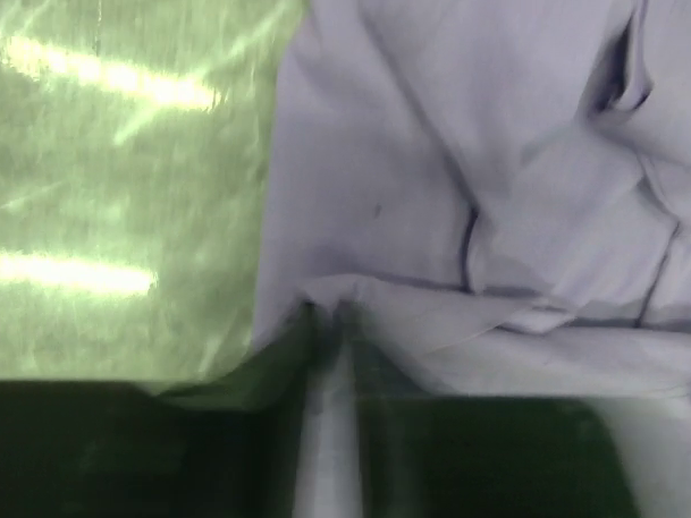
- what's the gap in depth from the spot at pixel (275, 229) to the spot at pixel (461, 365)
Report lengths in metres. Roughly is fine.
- 0.04 m.
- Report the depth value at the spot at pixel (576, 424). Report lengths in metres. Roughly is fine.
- 0.03 m.
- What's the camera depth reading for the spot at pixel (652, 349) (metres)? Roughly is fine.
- 0.25 m.
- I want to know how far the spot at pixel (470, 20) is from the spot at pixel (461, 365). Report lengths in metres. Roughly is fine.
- 0.15 m.
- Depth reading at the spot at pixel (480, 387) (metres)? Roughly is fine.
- 0.23 m.
